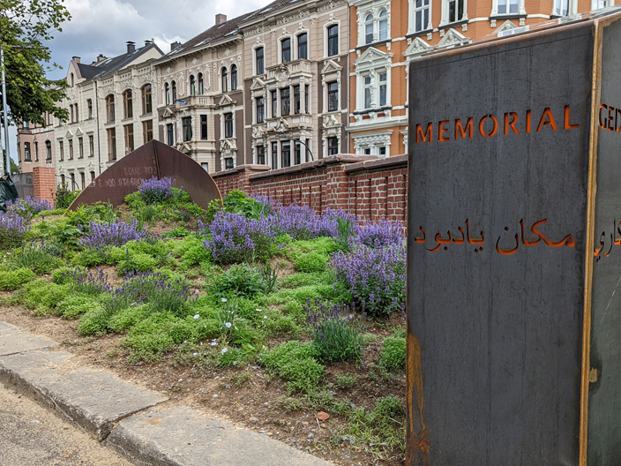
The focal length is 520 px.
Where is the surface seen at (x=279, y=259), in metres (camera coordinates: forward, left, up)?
(6.00, 0.36, -0.31)

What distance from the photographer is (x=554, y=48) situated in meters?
1.55

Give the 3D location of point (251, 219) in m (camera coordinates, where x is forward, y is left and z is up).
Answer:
(6.83, 0.76, 0.18)

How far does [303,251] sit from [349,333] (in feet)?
10.1

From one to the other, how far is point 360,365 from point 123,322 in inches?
79.8

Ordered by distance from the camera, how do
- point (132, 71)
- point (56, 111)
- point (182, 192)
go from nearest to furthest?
1. point (182, 192)
2. point (56, 111)
3. point (132, 71)

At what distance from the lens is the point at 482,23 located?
25831 mm

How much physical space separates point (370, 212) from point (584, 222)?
280 inches

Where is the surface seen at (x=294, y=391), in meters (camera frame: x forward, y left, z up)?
(2.87, 0.09, -0.87)

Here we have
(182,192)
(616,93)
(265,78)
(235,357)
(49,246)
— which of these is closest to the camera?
(616,93)

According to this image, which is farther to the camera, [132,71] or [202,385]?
[132,71]

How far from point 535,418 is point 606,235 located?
643 mm

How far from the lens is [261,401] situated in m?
2.84

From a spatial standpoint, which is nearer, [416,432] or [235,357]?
[416,432]

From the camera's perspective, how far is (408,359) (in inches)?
80.0

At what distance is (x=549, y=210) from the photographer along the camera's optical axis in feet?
5.19

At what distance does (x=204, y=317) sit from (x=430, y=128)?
8.88 ft

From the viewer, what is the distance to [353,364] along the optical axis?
315 cm

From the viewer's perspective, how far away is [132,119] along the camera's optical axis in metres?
46.3

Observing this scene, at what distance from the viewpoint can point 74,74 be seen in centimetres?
5121

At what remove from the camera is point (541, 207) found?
1599mm

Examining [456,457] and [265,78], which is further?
[265,78]

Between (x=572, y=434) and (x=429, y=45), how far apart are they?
28254 millimetres
